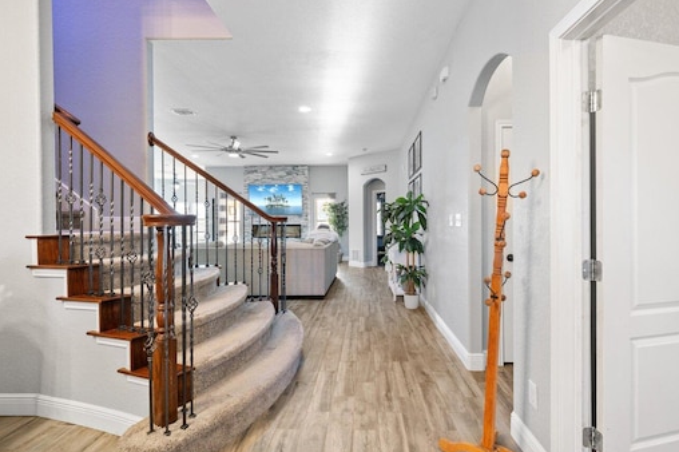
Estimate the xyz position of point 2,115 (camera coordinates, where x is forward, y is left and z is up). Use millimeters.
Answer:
(2477, 2137, 702)

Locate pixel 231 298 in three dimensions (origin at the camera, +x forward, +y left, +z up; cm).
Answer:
(297, 84, -58)

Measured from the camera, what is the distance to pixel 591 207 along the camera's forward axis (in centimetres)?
152

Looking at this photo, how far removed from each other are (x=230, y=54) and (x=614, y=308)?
13.0 ft

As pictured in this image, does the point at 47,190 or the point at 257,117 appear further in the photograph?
the point at 257,117

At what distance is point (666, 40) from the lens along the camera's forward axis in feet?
5.58

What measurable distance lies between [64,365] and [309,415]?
5.01ft

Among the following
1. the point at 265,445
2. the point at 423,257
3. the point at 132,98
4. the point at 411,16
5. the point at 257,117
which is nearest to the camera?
the point at 265,445

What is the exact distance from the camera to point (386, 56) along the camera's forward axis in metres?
3.81

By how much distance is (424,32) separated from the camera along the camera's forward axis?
329cm

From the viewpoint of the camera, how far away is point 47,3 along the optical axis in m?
2.55

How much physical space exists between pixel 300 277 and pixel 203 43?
3394 mm

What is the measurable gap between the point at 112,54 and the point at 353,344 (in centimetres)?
368

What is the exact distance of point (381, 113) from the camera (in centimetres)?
583

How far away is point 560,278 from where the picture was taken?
153cm

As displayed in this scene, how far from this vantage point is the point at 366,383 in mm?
2770

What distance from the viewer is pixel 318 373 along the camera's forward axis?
117 inches

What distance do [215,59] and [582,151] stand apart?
3.78 meters

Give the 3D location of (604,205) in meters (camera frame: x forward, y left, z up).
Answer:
(1.47, -1.11, 0.09)

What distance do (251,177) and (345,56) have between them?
26.0 ft

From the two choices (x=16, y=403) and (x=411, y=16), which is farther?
(x=411, y=16)

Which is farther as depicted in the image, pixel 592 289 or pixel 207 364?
pixel 207 364

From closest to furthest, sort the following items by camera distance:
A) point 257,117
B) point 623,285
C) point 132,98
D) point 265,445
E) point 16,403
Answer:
point 623,285 < point 265,445 < point 16,403 < point 132,98 < point 257,117
